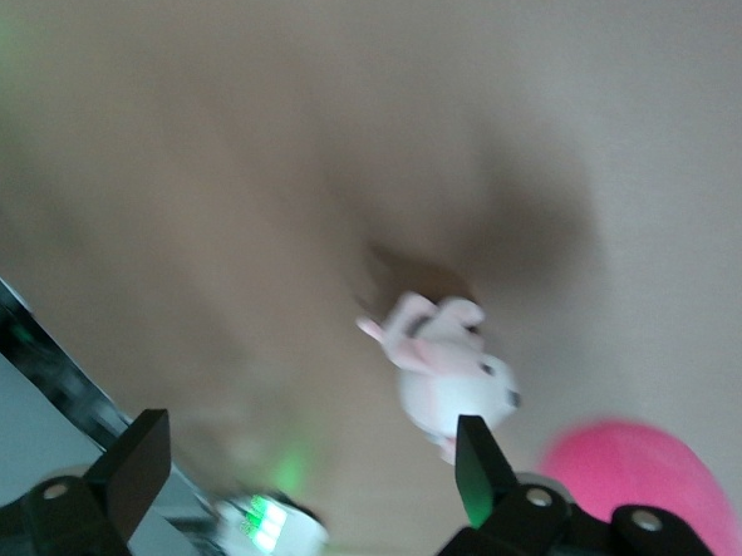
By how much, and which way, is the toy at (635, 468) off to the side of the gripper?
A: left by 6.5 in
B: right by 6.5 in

B: right by 6.5 in

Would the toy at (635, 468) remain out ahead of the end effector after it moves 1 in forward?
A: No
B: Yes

B: Yes

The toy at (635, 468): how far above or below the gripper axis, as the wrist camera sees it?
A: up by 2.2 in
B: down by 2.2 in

B: down by 2.2 in

